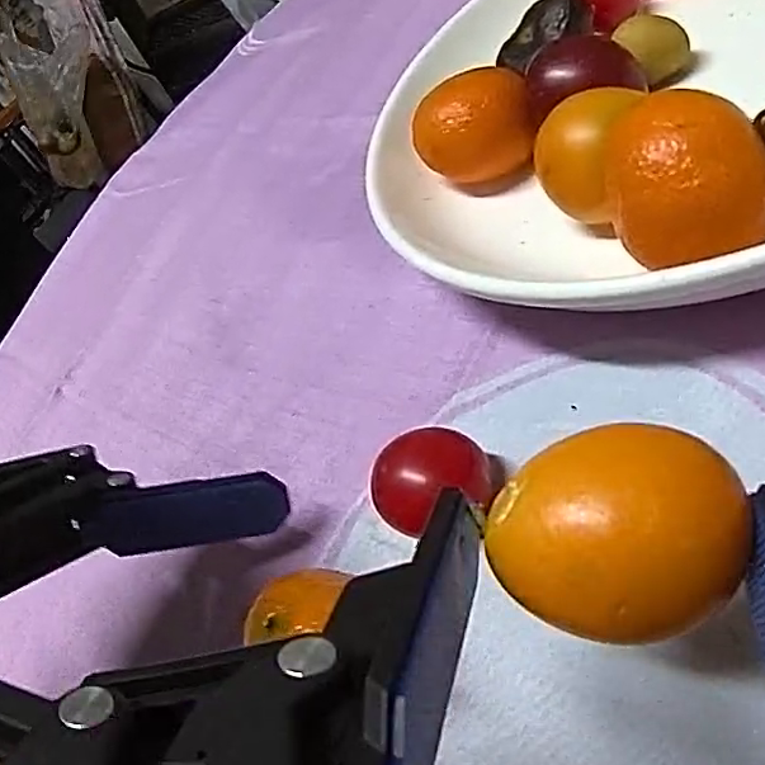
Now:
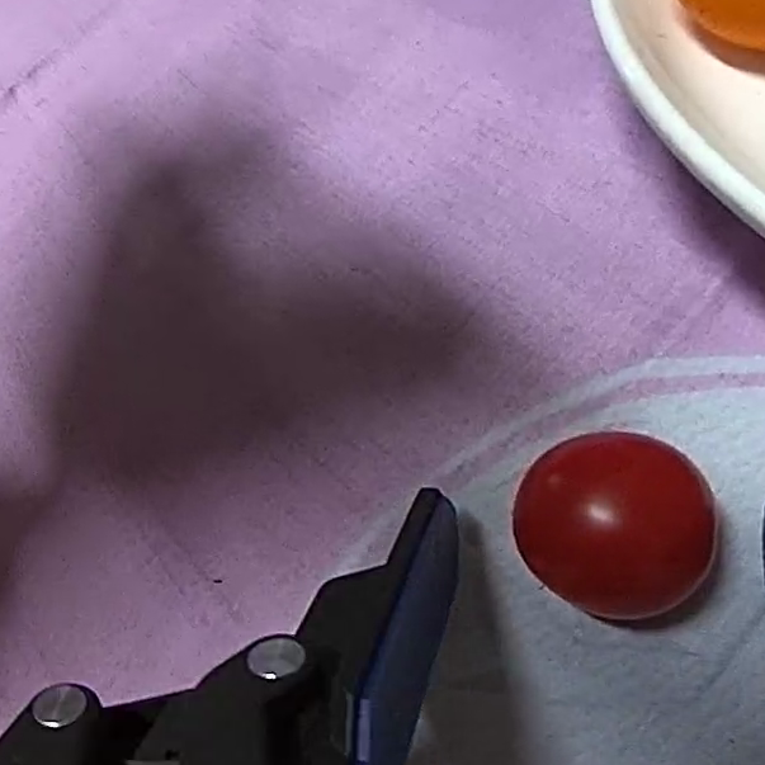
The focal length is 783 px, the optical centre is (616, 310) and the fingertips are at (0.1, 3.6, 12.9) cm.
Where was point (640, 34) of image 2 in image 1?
[397, 208]
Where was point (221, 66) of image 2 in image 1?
[192, 327]
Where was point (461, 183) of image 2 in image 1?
[342, 340]
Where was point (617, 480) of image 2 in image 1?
[416, 452]
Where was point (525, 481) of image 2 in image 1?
[373, 476]
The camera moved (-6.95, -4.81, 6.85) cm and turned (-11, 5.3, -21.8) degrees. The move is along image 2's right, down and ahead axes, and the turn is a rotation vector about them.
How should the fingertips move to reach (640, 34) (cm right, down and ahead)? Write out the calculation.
In image 1: (397, 208)
Lens distortion: small
Corrected for the turn = (397, 208) rotated by (11, -5.3, 21.8) degrees = (392, -49)
Shift in x = 392 - 640 = -248 px
Pixels from centre = 392 - 616 = -224 px
Depth = (focal length * move right - pixels from centre * move ahead) / shift = (783 * (-6.95) - (-224) * 6.85) / (-248) = (-5441.85 - (-1534.4)) / (-248) = -3907.45 / (-248) = 15.8 cm
Right of the camera ~ 0.5 cm
Down from the camera ~ -5.8 cm
From the fingertips = (right, down, depth) - fingertips = (0.5, -5.8, 15.8) - (0.1, 3.6, 12.9) = (0.4, -9.4, 2.9) cm
Between the fingers? no
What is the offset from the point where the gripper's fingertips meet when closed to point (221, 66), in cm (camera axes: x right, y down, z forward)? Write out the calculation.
In image 1: (192, 327)
Lens distortion: too large to triangulate
Depth by eye ~ 20.9 cm
Right of the camera ~ -12.1 cm
Down from the camera ~ -7.4 cm
From the fingertips = (right, down, depth) - fingertips = (-12.1, -7.4, 20.9) - (0.1, 3.6, 12.9) = (-12.2, -11.0, 8.0) cm
Between the fingers? no
